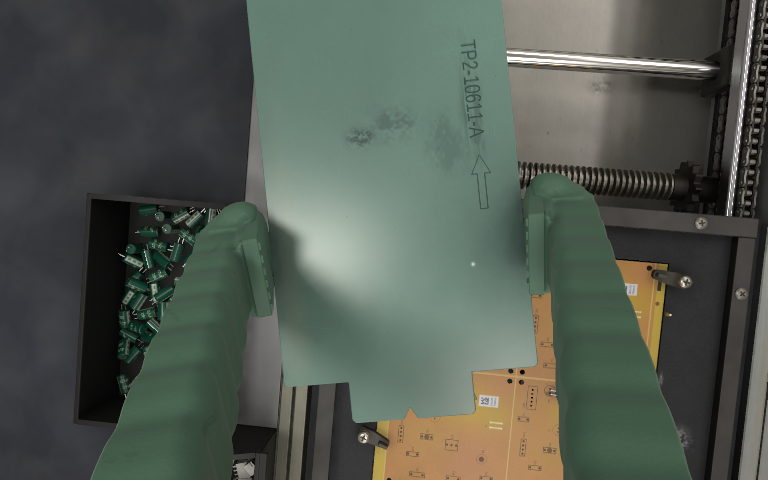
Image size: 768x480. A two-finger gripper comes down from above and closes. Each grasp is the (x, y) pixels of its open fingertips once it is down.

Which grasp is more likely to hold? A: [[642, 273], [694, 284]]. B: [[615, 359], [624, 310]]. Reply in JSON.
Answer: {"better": "A", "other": "misses"}

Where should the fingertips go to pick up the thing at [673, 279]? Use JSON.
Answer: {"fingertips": [[664, 303], [672, 253]]}

